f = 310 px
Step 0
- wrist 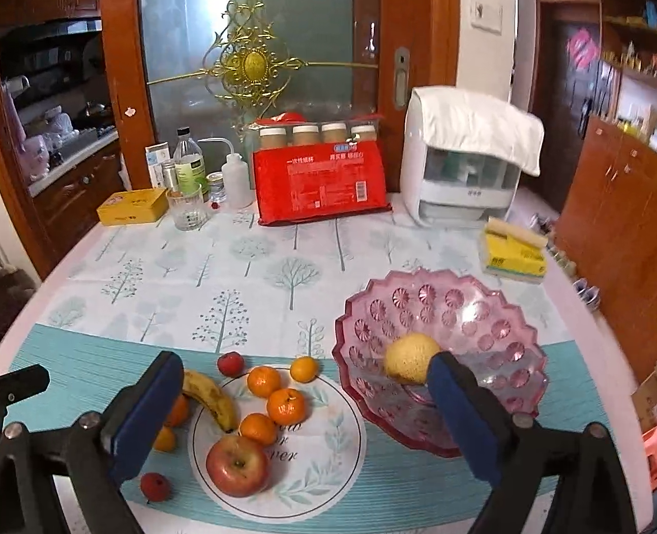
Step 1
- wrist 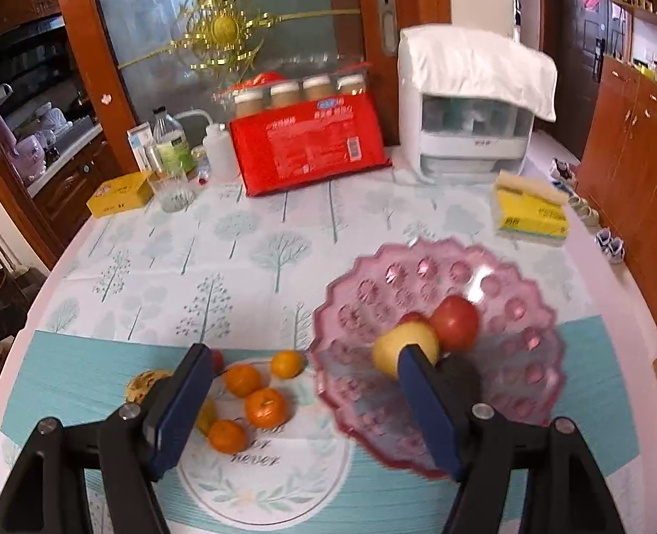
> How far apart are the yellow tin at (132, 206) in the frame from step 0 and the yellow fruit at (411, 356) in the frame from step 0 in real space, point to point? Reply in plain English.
It's about 68.9 centimeters.
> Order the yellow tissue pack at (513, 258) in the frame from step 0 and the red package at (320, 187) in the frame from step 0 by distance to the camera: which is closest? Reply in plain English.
The yellow tissue pack is the nearer one.
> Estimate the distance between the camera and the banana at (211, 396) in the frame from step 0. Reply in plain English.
I'd say 31.6 centimeters.
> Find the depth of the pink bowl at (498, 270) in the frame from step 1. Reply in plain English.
It's about 34.4 centimeters away.
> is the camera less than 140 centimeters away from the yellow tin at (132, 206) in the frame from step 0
Yes
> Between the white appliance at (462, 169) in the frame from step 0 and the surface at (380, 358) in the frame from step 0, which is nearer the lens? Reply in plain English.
The surface at (380, 358) in the frame from step 0, it seems.
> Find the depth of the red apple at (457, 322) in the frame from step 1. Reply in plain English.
Approximately 29.9 centimeters.
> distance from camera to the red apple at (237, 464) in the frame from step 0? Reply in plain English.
The red apple at (237, 464) in the frame from step 0 sits about 23.4 centimeters away.
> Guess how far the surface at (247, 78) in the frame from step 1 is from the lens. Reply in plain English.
The surface at (247, 78) in the frame from step 1 sits about 59.6 centimeters away.
